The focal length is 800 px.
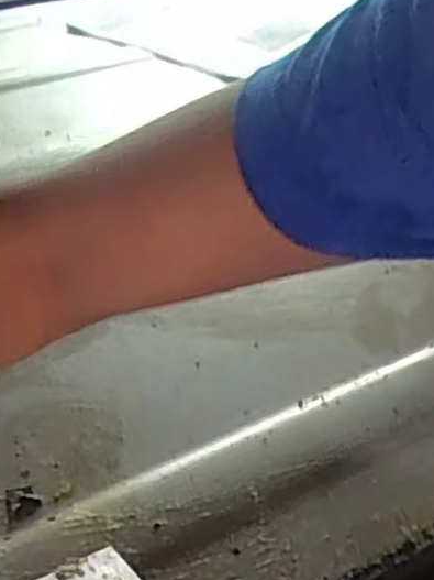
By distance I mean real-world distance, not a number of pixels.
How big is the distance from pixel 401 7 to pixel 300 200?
0.063 meters

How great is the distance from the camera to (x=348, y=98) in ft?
0.825

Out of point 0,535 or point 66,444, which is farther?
point 66,444

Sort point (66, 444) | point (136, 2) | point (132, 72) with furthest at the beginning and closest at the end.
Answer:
point (136, 2)
point (132, 72)
point (66, 444)

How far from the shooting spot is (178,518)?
482 mm

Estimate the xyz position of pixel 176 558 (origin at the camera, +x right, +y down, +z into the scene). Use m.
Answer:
(-0.024, 0.158, 0.466)

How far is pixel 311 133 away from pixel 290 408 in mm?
333

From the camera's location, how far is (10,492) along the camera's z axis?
0.478 metres

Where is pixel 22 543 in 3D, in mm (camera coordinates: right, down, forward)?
(-113, 147, 453)

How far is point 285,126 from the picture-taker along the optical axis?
26.3 cm

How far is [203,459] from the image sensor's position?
51.6 centimetres

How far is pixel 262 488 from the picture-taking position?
51.0cm

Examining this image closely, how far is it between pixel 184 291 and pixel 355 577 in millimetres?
256

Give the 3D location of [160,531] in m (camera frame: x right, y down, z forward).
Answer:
(-0.034, 0.144, 0.474)

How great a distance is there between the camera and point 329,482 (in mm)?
525

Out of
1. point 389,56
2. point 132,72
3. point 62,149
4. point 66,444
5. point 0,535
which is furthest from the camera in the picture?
point 132,72

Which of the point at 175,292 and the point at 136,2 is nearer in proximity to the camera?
the point at 175,292

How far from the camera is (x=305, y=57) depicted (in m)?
0.266

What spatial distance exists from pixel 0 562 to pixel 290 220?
11.38 inches

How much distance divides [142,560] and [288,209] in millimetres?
275

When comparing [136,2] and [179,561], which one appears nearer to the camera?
[179,561]

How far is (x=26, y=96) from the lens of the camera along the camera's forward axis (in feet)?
2.954

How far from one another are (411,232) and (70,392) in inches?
13.29
